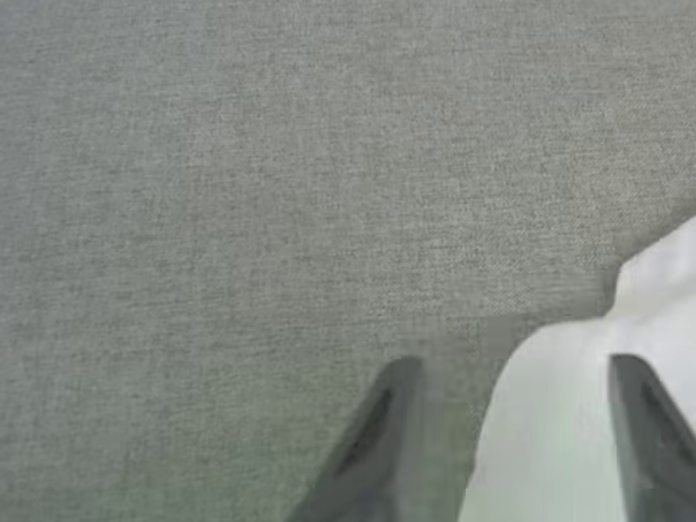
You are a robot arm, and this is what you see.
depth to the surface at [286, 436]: 18.9 centimeters.
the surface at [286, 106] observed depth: 24.6 centimeters.
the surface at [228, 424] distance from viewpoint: 19.4 centimeters.
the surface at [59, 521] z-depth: 19.2 centimeters.
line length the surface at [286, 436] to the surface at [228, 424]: 1.7 centimeters.
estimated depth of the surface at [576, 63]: 23.4 centimeters.
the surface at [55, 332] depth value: 21.9 centimeters.
